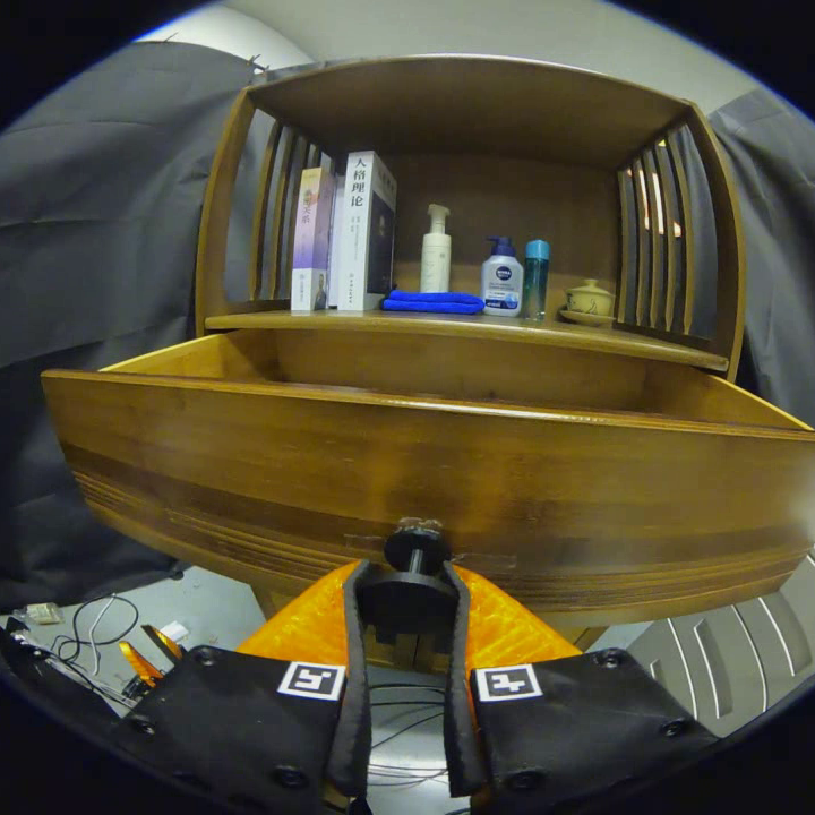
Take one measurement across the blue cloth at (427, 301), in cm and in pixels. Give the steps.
True size: about 13.3 cm
Opposite edges: (383, 300), (484, 304)
Size in pixels = sqrt((484 - 383)^2 + (304 - 300)^2) = 101 px
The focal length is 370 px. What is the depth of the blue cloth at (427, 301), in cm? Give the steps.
Distance from the camera = focal length * true size / size in pixels = 370 * 13.3 / 101 = 48.7 cm
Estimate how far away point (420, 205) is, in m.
0.56
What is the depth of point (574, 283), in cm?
56.5
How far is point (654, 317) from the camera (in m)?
0.42
